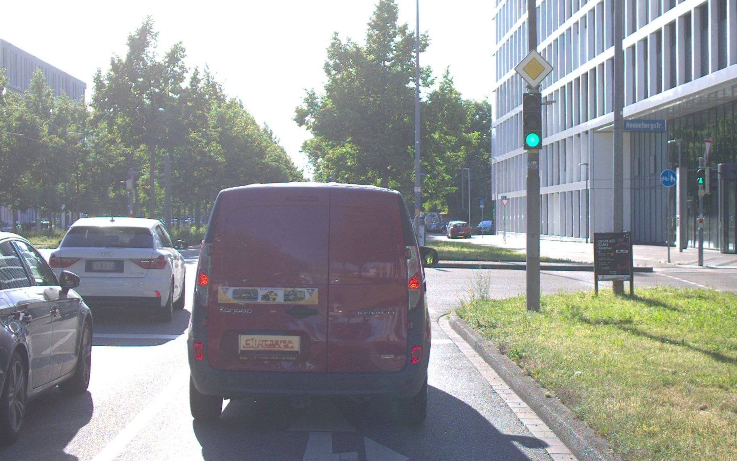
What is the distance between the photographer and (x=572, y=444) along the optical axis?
31.3 ft

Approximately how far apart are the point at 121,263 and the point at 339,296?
9.36 m

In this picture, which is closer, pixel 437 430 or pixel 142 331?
pixel 437 430

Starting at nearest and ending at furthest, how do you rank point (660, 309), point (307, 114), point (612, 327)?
point (612, 327) < point (660, 309) < point (307, 114)

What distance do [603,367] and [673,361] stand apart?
109cm

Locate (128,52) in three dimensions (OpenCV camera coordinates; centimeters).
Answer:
(-1139, -837, 6595)

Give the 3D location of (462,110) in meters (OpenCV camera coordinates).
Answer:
(4.25, -5.36, 62.72)

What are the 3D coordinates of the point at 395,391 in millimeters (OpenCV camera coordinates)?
(182, 1092, 9504)

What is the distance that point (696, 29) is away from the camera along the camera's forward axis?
193 ft

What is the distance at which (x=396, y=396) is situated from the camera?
375 inches

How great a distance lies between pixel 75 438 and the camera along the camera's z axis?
9.43m

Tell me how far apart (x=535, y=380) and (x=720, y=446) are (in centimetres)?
397

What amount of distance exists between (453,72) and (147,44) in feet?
47.7

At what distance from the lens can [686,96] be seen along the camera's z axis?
6005 cm

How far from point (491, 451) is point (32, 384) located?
3130 mm

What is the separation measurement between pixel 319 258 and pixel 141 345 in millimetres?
6833

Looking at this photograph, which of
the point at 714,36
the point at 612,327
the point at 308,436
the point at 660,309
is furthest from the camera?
the point at 714,36

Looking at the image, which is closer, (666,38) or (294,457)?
(294,457)

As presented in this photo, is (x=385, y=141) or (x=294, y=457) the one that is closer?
(x=294, y=457)

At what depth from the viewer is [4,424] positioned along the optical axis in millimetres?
8667

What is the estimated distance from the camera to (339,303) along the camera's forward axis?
953 centimetres

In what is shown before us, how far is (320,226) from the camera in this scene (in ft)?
31.3

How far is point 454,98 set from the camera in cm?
6268
